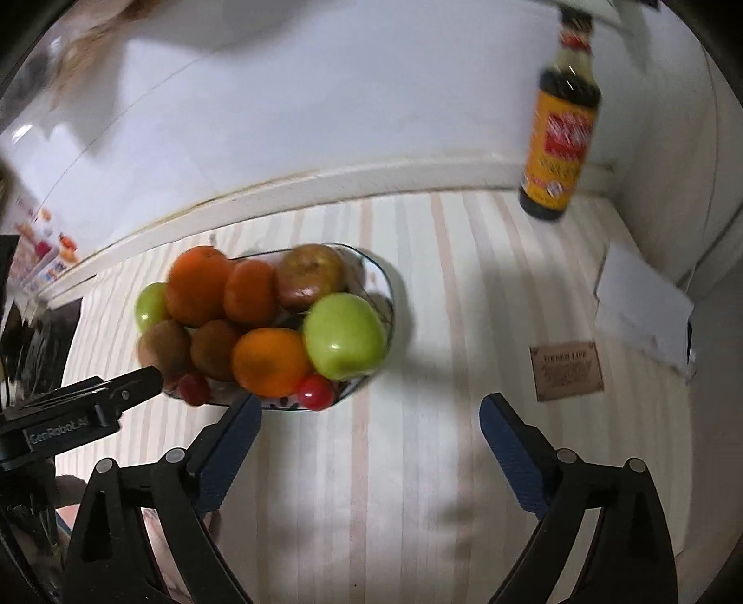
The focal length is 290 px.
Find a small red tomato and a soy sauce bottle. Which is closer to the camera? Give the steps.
Small red tomato: pixel (316, 393), depth ≈ 18.8 cm
Soy sauce bottle: pixel (561, 122), depth ≈ 16.7 cm
Compare the depths: 16.7 < 18.8
Answer: soy sauce bottle
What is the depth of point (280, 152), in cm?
28.2
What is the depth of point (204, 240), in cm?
36.0
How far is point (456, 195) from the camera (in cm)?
31.1
